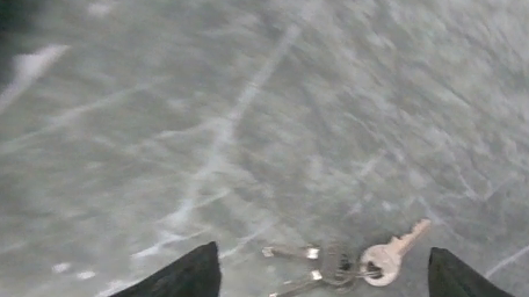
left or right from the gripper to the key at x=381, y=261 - right
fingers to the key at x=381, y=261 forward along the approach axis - 44 millimeters
